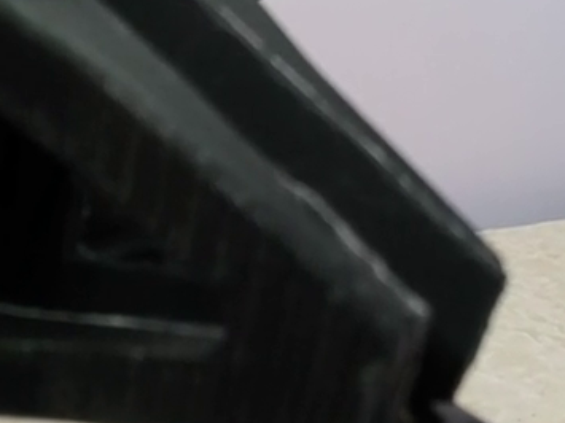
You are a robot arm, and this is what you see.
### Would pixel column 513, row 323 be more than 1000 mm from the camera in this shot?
No

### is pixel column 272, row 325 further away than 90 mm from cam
No

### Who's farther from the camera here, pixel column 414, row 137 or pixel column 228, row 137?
Pixel column 414, row 137

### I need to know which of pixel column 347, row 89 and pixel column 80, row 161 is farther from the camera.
Pixel column 347, row 89

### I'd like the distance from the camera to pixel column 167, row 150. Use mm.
65 mm

